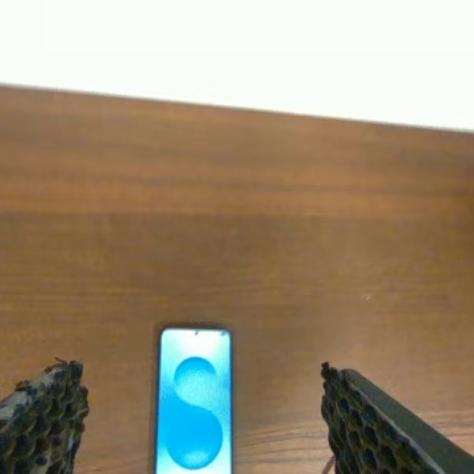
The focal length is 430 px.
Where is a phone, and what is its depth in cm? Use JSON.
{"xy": [195, 349], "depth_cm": 43.6}
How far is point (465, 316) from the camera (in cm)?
55.6
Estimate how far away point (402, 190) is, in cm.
59.1
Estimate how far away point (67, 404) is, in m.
0.091
